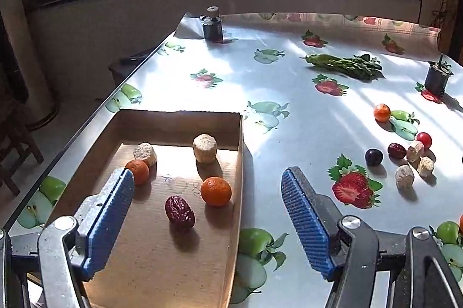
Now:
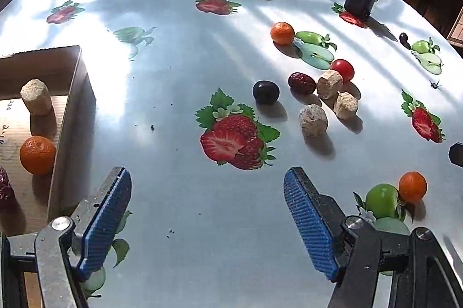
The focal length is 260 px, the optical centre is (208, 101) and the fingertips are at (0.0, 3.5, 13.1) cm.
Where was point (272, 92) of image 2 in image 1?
[378, 157]
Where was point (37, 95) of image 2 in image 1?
[210, 147]
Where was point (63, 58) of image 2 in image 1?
[226, 121]
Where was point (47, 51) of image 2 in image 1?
[211, 114]
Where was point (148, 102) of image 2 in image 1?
[292, 161]
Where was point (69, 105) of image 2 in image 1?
[240, 158]
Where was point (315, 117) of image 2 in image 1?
[407, 173]
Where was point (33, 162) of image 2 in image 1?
[214, 196]
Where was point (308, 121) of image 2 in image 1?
[401, 176]
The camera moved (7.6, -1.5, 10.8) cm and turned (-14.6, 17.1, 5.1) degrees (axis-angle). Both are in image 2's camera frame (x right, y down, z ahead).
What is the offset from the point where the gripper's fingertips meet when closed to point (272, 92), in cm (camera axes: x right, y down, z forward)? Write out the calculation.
In image 1: (378, 157)
Lens distortion: too large to triangulate
Depth ≈ 25.8 cm
Right of the camera = (x - centre x) · depth / focal length = (272 - 208) · 25.8 / 260 = 6.4 cm
Down from the camera = (y - centre y) · depth / focal length = (92 - 101) · 25.8 / 260 = -0.9 cm
Offset = (right, down, depth) - fingertips = (6.4, -0.9, 25.8) - (0.0, 3.5, 13.1) = (6.4, -4.4, 12.7) cm
If I closed now, would that point be between the fingertips? no
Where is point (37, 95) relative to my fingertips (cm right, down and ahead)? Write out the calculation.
In image 1: (210, 147)
Lens distortion: too large to triangulate
Depth ≈ 22.0 cm
Right of the camera ≈ -17.1 cm
Down from the camera ≈ -0.6 cm
Offset = (right, down, depth) - fingertips = (-17.1, -0.6, 22.0) - (0.0, 3.5, 13.1) = (-17.1, -4.1, 8.9) cm
If I closed now, would that point be between the fingertips? no
